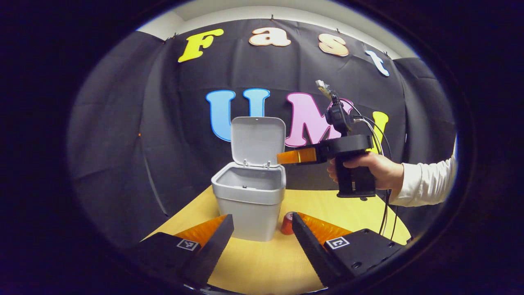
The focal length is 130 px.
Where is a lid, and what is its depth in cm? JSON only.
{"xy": [257, 131], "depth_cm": 45.4}
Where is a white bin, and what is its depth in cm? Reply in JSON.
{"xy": [248, 182], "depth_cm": 54.6}
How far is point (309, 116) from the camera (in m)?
0.590
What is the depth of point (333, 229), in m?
0.084
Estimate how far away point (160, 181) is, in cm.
66.5
